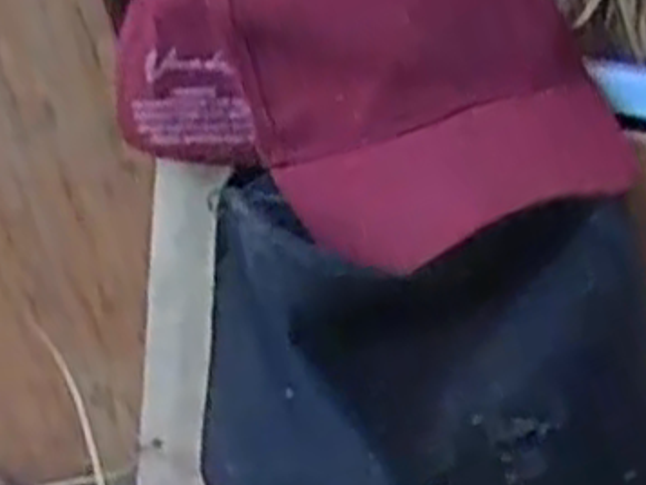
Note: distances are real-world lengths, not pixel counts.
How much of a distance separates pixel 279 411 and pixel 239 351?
0.140ft

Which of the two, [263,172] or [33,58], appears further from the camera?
[33,58]

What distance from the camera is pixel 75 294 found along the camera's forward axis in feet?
3.115

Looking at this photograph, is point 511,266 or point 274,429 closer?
point 511,266

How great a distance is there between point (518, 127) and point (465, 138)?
1.33 inches

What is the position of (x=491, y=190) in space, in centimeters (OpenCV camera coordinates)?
(8.4, -2.6, 66.2)

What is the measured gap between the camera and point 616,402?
578 mm

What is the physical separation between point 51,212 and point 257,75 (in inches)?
11.95

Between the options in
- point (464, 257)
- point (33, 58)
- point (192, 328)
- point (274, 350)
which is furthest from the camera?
point (33, 58)

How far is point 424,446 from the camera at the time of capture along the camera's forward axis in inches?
22.78

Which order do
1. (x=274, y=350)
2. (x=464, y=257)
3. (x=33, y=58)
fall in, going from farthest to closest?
(x=33, y=58)
(x=274, y=350)
(x=464, y=257)

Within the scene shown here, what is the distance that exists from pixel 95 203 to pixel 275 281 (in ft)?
1.039

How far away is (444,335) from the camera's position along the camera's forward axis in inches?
22.68

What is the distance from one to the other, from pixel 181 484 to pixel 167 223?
0.154 metres

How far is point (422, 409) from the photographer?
1.901 ft

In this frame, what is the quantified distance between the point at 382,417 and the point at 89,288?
0.415 m

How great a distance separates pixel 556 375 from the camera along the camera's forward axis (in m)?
0.572

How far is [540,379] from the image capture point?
1.882 ft

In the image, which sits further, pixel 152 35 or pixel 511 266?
pixel 152 35

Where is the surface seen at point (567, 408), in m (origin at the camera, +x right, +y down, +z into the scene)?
(0.105, 0.071, 0.569)

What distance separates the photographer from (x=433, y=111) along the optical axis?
599mm

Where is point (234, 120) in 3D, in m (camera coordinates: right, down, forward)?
(-0.043, -0.060, 0.666)

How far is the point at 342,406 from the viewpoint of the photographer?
0.589 meters
